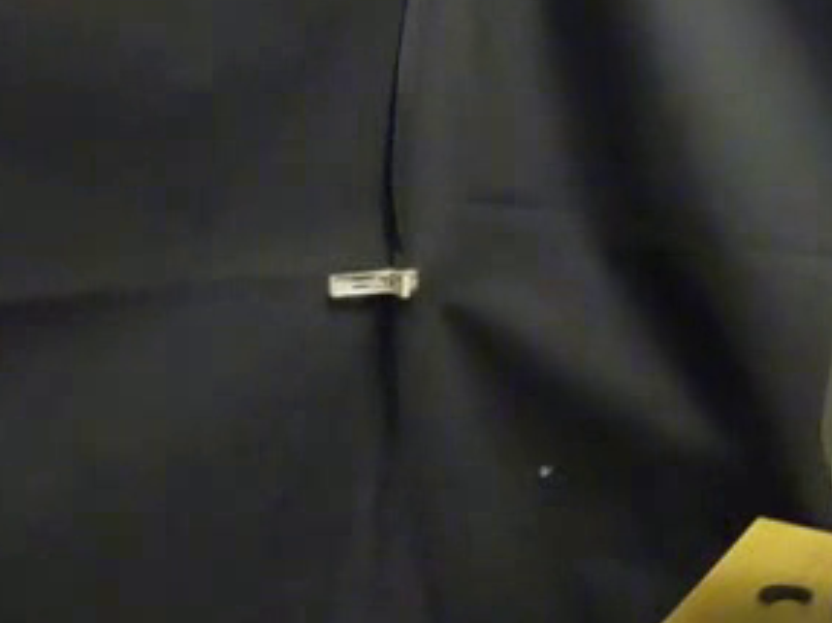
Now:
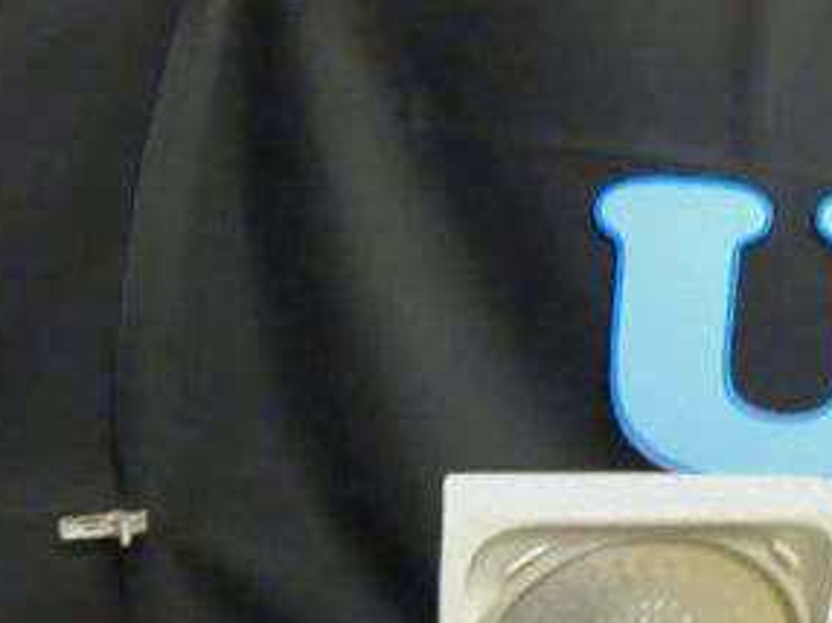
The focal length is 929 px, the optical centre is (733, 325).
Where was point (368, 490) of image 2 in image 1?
[662, 239]
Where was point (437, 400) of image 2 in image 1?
[743, 142]
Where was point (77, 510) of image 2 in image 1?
[347, 267]
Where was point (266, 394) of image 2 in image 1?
[557, 149]
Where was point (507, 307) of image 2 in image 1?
[817, 53]
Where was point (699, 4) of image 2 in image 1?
out of view
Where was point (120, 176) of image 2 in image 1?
out of view
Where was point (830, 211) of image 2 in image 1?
out of view
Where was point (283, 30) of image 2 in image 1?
out of view
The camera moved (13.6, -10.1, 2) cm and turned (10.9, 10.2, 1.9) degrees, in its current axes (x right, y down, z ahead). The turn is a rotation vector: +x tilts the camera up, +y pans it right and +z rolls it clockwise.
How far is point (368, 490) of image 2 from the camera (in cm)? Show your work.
Match in image 1: (662, 239)
Lens distortion: too large to triangulate
Depth ≈ 86.0 cm
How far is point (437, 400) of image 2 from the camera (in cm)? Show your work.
Match in image 1: (743, 142)
Lens distortion: too large to triangulate
Depth ≈ 85.1 cm
